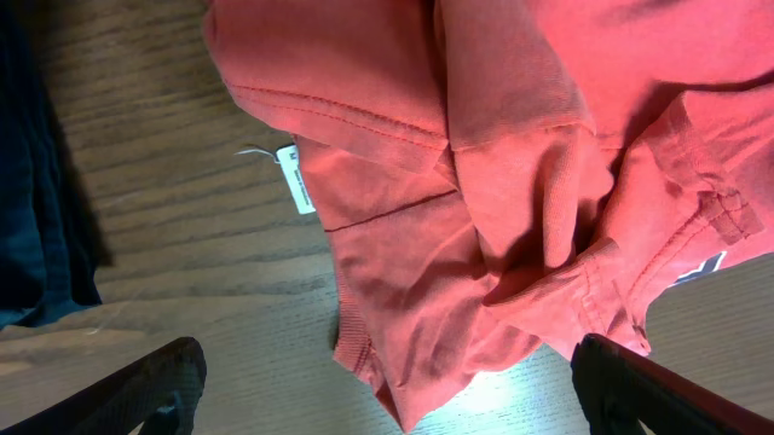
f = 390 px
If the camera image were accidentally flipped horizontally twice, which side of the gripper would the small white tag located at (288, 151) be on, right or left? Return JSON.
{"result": "left"}
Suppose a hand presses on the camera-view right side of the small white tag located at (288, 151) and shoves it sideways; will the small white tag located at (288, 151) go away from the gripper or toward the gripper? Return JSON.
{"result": "away from the gripper"}
